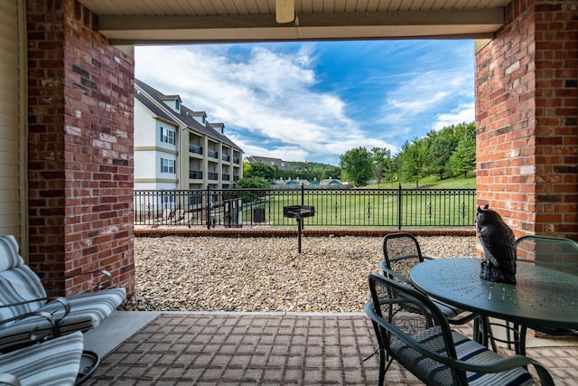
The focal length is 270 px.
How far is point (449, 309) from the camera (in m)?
1.766
